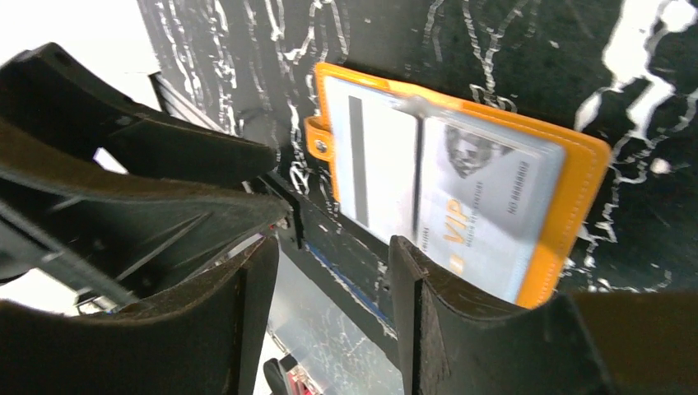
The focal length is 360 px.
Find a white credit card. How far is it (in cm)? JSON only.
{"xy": [374, 129], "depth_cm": 18.9}
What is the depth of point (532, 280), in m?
0.156
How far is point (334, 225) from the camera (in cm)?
30.9
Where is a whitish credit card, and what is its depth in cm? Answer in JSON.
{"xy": [490, 169], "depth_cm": 14.6}
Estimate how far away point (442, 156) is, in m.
0.164
